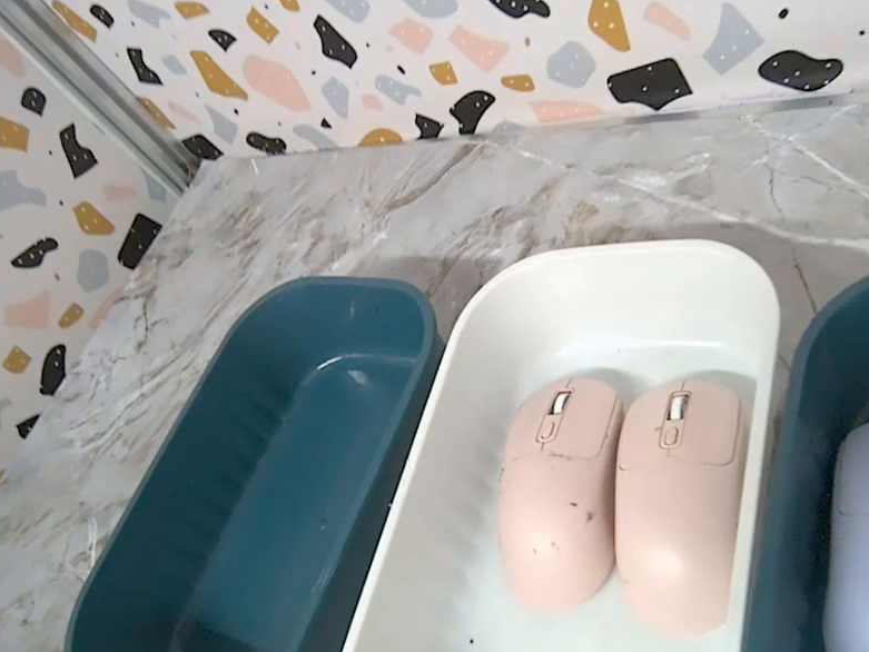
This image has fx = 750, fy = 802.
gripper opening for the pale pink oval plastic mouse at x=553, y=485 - 54 mm.
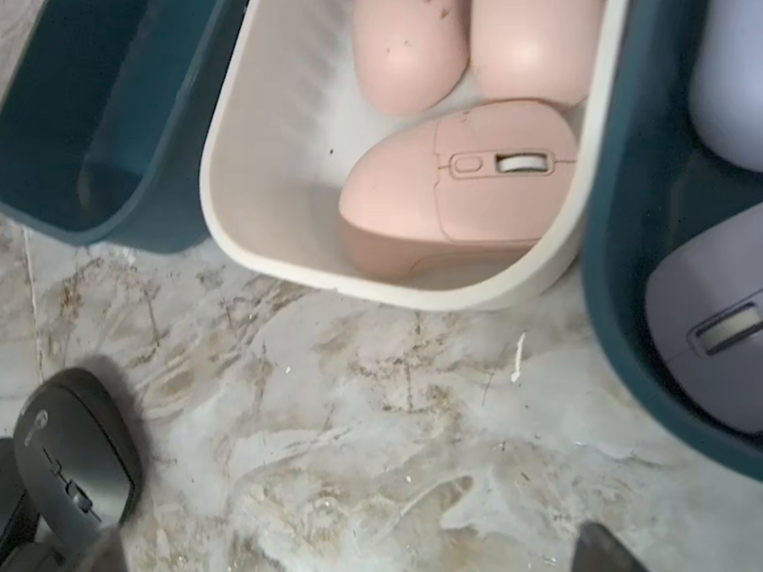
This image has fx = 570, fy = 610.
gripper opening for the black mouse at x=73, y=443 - 63 mm.
